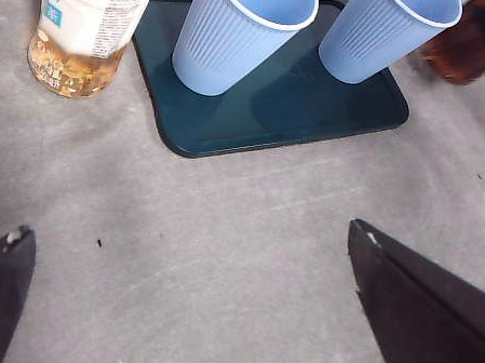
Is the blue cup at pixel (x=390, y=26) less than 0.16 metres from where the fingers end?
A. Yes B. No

B

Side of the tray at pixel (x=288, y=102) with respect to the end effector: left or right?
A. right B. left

A

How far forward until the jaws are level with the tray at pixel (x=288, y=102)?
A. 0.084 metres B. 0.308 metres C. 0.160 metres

B

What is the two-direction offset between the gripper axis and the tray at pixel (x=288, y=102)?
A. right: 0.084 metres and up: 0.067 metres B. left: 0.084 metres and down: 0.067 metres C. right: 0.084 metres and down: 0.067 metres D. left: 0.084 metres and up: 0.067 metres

C

